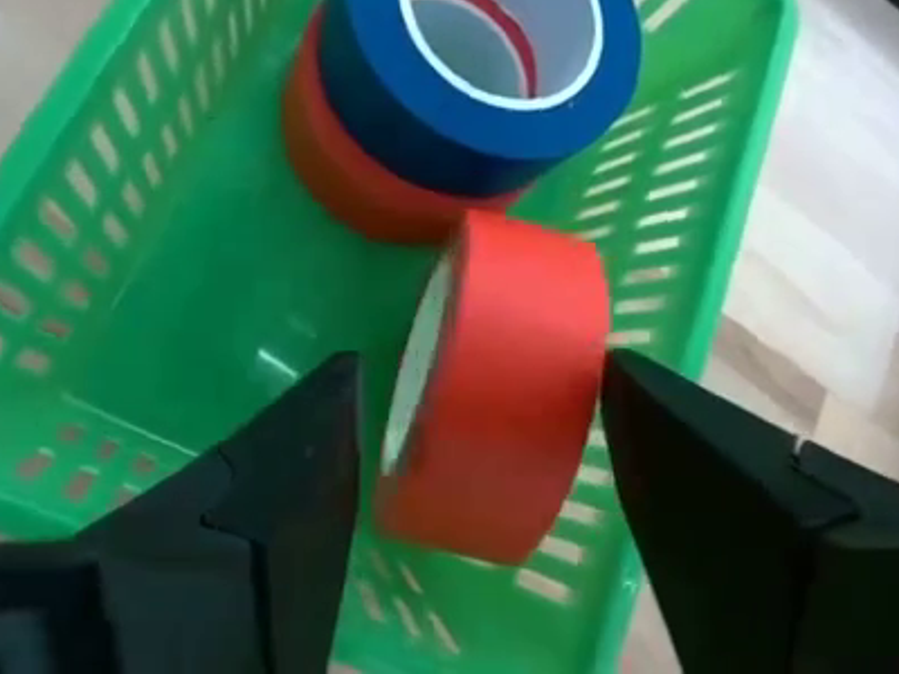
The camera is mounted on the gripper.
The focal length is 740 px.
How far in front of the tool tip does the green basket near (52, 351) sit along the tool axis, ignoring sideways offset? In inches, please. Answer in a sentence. To be level with the green basket near (52, 351), the gripper must still advance 1.0 in.
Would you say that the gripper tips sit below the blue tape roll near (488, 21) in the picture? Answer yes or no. Yes.
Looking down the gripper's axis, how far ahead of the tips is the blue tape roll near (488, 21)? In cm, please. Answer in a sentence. Projected onto the approach axis, the distance from the fingertips to the blue tape roll near (488, 21) comes to 6.2 cm.
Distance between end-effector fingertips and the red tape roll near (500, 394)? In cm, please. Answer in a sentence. The separation between the fingertips and the red tape roll near (500, 394) measures 0.5 cm.
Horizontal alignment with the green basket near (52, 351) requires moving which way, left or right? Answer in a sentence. The green basket near (52, 351) is positioned to the gripper's left.
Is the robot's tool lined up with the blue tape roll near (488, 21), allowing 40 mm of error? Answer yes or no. no
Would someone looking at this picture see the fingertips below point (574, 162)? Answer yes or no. Yes.
